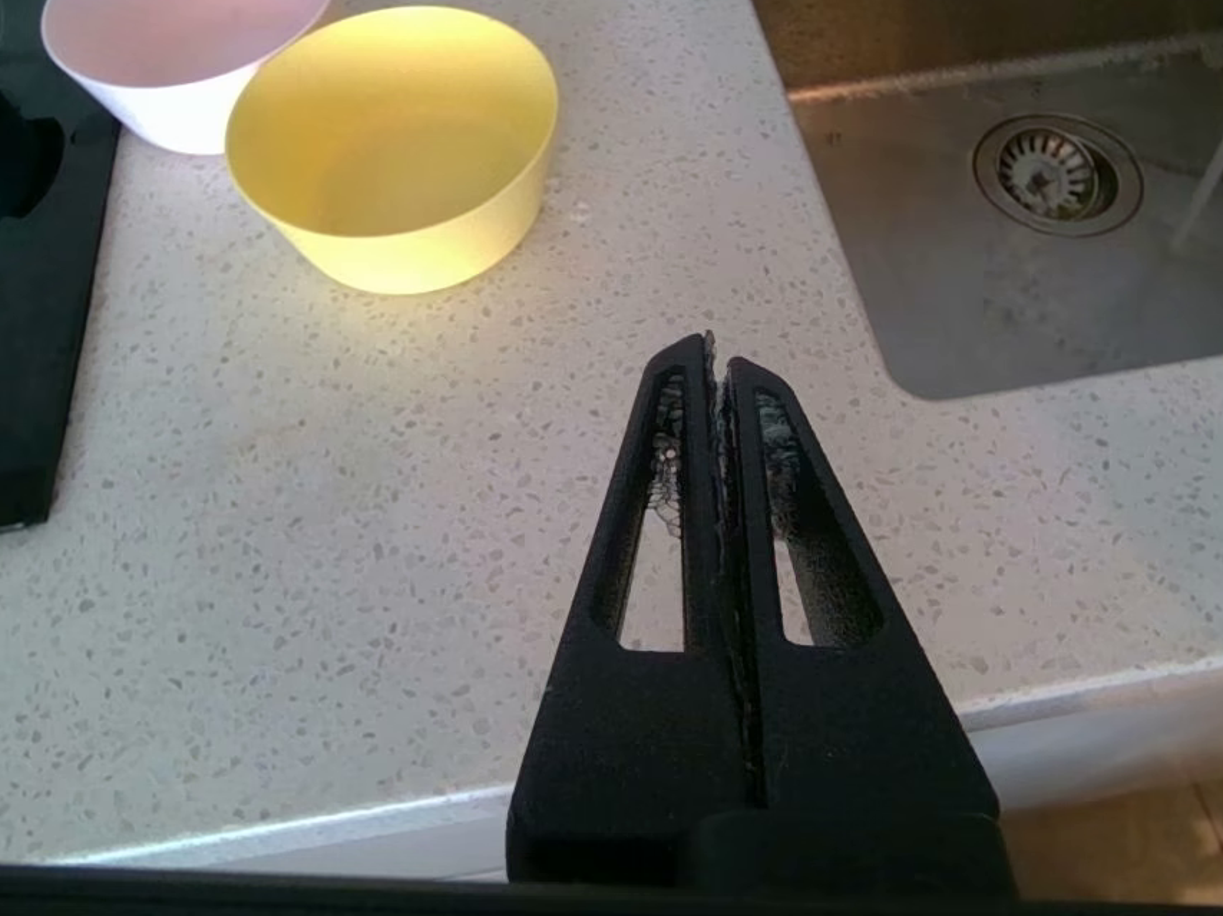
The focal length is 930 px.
Q1. Assuming grippers parked at each side edge of the image and the closer one picks things up, will the right gripper pick up the drain?
A1. yes

Q2. Is the drain closer to the right or left edge of the photo?
A2. right

